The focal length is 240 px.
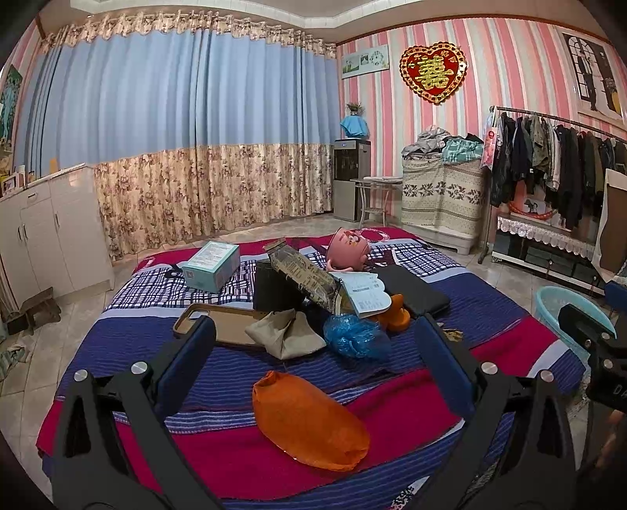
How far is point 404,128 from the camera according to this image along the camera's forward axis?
2409mm

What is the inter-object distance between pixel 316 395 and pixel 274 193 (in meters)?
2.741

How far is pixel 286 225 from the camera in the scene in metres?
2.772

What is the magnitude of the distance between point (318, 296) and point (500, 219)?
6.774 feet

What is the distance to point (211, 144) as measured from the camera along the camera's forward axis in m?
2.096

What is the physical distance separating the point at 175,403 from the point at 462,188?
86.30 inches

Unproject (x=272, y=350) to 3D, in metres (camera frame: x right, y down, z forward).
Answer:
(-0.045, 0.113, 0.255)

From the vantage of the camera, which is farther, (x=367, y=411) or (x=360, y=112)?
(x=360, y=112)

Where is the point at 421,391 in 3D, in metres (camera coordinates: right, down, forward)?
(0.111, 0.145, 0.200)

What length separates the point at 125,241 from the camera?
1786 millimetres

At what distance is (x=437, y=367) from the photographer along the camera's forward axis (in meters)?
0.076

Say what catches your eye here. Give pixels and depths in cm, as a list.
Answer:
- bed (510,310): 30.5 cm
- blue plastic wad (353,334): 24.9 cm
- orange bag (310,420): 15.8 cm
- patterned packet (302,275): 31.3 cm
- teal box (212,265): 39.8 cm
- phone case (220,318): 33.3 cm

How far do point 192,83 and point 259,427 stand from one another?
2.658 meters

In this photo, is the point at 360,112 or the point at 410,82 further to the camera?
the point at 360,112

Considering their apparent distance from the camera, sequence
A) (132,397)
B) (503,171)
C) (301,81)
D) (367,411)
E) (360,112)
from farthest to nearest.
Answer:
(360,112)
(301,81)
(503,171)
(367,411)
(132,397)

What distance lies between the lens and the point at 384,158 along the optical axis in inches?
107.67

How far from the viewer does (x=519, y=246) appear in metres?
1.484

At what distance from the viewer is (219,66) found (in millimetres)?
1839
